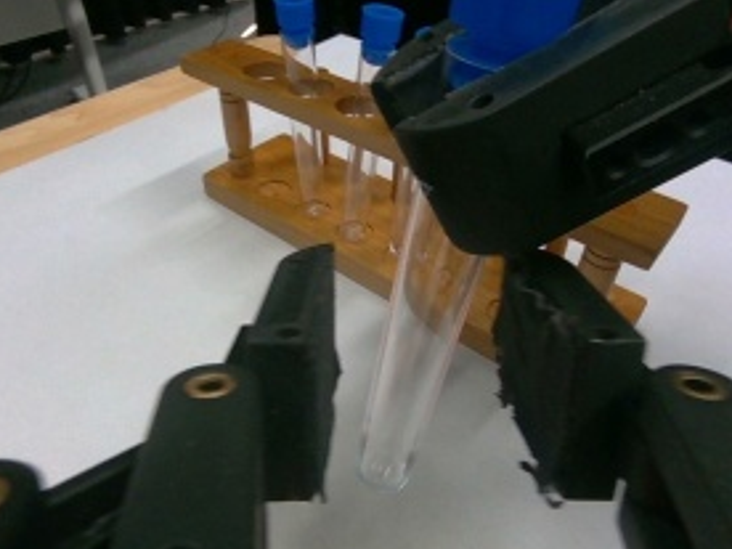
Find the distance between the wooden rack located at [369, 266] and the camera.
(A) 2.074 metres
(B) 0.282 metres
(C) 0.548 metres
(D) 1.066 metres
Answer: (B) 0.282 metres
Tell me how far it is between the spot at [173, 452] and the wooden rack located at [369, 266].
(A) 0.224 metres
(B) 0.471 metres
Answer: (A) 0.224 metres
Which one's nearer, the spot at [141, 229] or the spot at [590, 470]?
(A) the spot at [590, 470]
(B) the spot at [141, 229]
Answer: (A) the spot at [590, 470]
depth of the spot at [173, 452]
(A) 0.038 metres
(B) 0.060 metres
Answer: (B) 0.060 metres
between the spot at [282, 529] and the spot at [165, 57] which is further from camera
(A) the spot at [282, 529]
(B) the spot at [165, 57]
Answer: (B) the spot at [165, 57]
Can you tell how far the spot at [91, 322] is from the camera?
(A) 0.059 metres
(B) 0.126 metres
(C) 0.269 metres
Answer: (C) 0.269 metres
